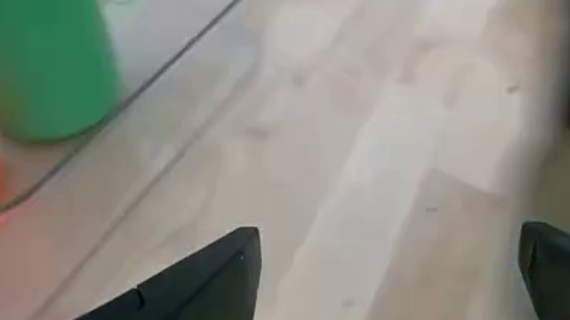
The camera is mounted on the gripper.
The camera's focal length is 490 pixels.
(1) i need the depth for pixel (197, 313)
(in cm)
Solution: 7.6
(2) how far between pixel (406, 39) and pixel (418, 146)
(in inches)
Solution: 3.6
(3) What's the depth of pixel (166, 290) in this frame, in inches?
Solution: 3.0
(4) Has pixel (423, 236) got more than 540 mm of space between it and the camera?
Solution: No
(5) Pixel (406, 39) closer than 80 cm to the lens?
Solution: Yes
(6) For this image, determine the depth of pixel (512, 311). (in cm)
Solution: 24.6
